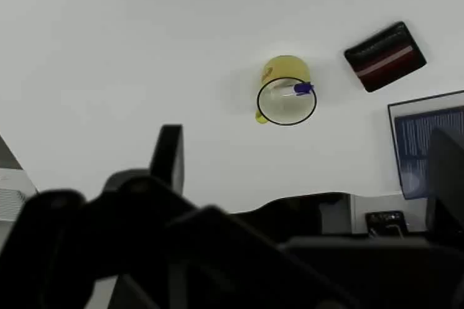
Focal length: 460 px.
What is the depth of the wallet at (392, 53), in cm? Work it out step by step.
Physical size: about 10.5 cm
Edges: (356, 73), (415, 41)
Size in the image = sqrt((415 - 356)^2 + (73 - 41)^2) = 67 px
Depth = focal length * physical size / size in the image = 460 * 10.5 / 67 = 72.1 cm
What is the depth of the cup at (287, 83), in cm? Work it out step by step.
Physical size: about 12.1 cm
Edges: (284, 125), (290, 55)
Size in the image = sqrt((290 - 284)^2 + (125 - 55)^2) = 70 px
Depth = focal length * physical size / size in the image = 460 * 12.1 / 70 = 79.5 cm
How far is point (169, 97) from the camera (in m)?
0.874
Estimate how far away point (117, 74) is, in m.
0.855
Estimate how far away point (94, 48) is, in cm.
82.7
